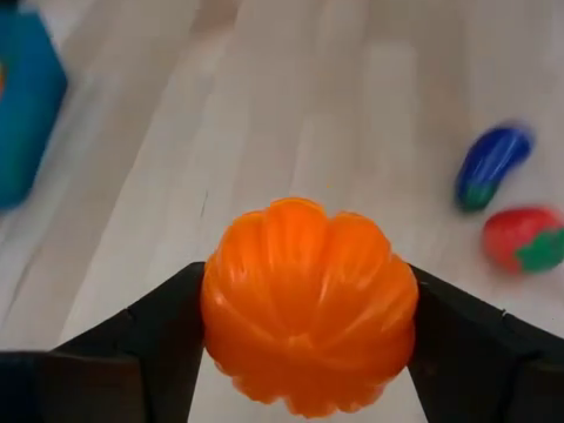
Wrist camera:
How far away from the viewer does the spot at pixel 139,252 sit?
Answer:
10.9 inches
How far away from the viewer does the spot at pixel 378,131 sit?
Answer:
12.8 inches
How far away from the viewer does the spot at pixel 334,314 sit?
Answer:
3.0 inches
